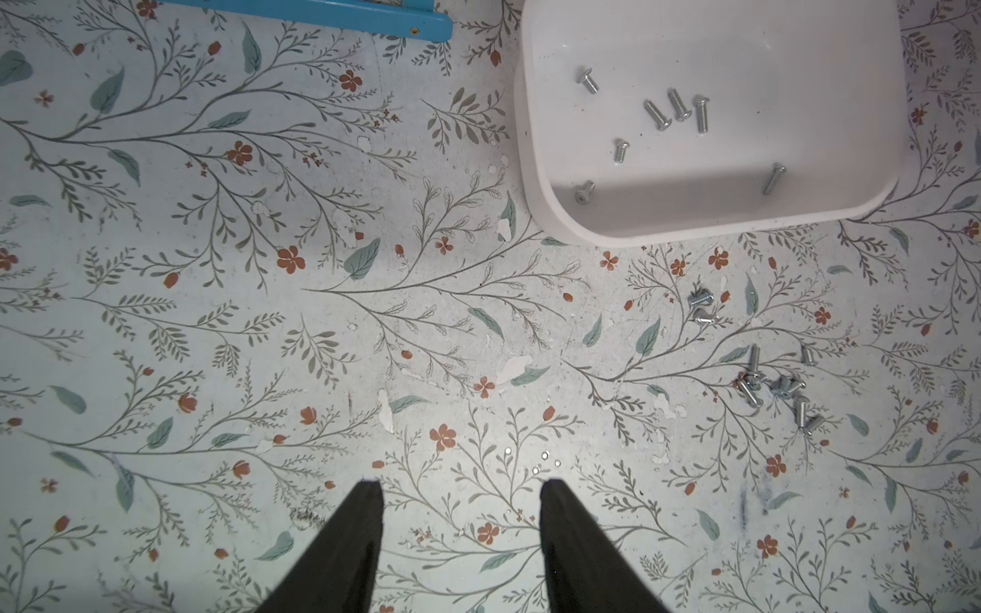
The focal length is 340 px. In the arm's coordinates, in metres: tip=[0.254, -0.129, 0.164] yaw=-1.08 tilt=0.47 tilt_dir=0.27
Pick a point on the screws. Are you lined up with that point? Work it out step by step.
Screws: at (751, 395)
Where the gripper would land: (445, 375)
Error right in the image ≈ 0.243 m
Error up in the image ≈ -0.021 m
Image right, in the arm's axes = (cos(yaw), sin(yaw)) = (cos(-1.08), sin(-1.08)) = (0.471, -0.882)
Image up, in the arm's axes = (-sin(yaw), cos(yaw)) = (0.882, 0.471)
Move = error right · image right + error up · image up = 0.243 · (0.471, -0.882) + (-0.021) · (0.882, 0.471) = (0.096, -0.224) m
Goal = tip + move = (0.254, -0.129) + (0.096, -0.224) = (0.350, -0.353) m
Distance to move = √(0.096² + (-0.224)²) = 0.244 m
Lined up (within 0.02 m)? 0.244 ≥ 0.02, so no
